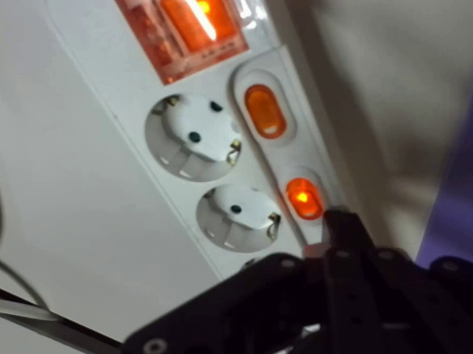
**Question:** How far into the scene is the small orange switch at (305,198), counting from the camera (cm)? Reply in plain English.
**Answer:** Relative to the camera, the small orange switch at (305,198) sits at a depth of 16.9 centimeters.

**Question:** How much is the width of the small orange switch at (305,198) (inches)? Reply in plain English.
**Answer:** To grasp the small orange switch at (305,198), the gripper must open about 0.5 inches.

